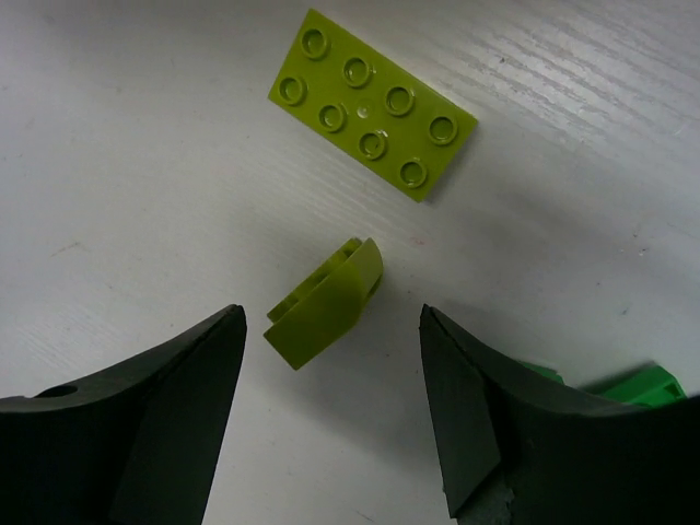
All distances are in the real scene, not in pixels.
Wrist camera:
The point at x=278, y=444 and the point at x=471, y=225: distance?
14.8 centimeters.
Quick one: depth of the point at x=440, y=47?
14.1 centimeters.
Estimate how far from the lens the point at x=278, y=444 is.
22.0 centimeters.
